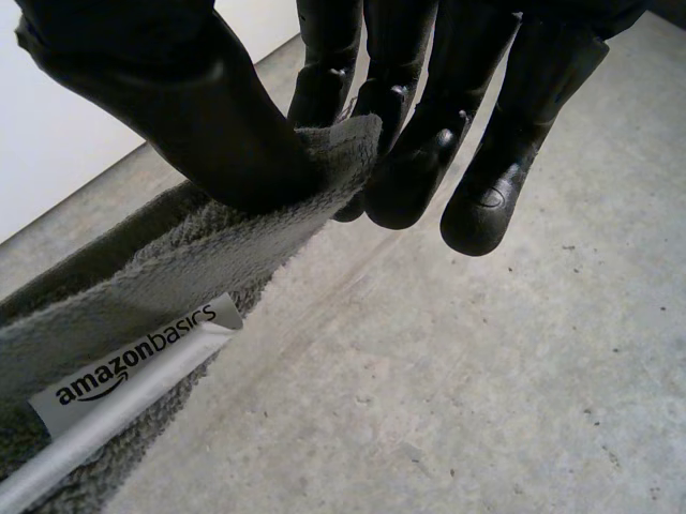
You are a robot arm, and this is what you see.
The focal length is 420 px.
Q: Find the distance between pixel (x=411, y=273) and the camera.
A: 0.847 m
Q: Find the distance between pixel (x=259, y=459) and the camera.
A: 0.729 m
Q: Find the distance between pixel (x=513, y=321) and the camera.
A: 0.807 m
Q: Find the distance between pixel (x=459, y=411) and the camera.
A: 0.749 m
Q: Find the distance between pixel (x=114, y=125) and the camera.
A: 0.883 m
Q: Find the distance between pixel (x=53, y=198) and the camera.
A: 0.898 m
